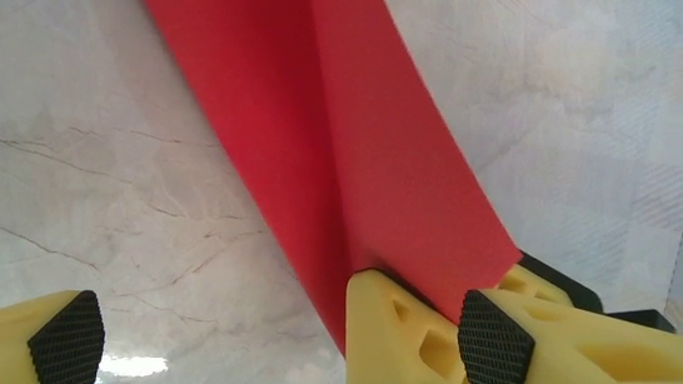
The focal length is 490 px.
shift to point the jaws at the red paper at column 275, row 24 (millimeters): 0 to the left / 30 up
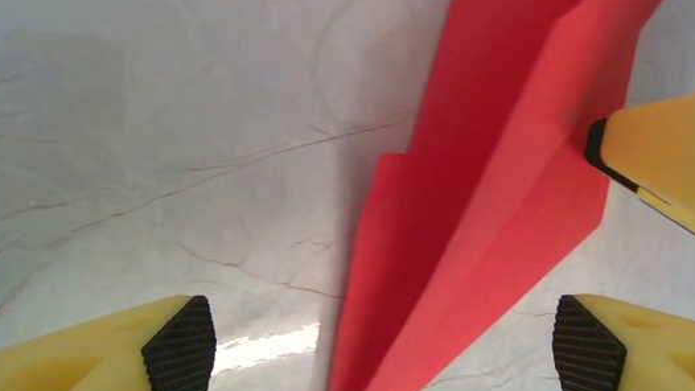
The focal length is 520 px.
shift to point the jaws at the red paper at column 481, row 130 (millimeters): 31 to the right / 2 up
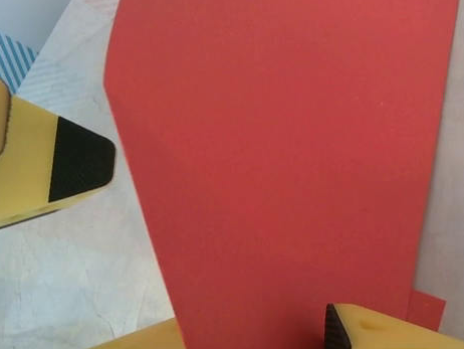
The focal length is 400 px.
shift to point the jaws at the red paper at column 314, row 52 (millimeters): 12 to the right / 51 up
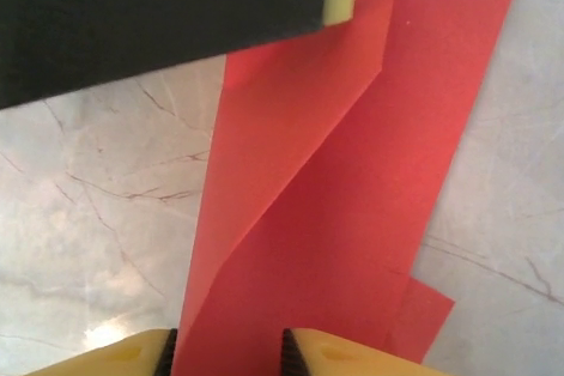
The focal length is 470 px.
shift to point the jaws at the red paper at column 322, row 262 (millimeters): 19 to the right / 13 up
